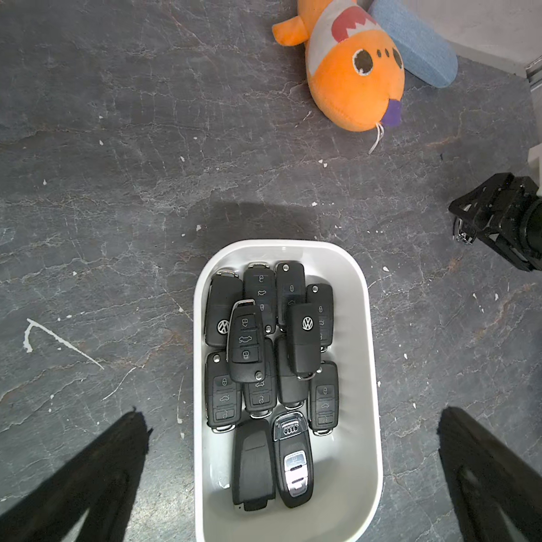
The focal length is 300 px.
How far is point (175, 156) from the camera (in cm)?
31.1
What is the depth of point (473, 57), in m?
0.537
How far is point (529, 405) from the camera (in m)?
0.454
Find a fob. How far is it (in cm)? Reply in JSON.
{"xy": [295, 475], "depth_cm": 29.4}
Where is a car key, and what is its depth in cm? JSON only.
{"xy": [325, 382], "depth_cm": 31.8}
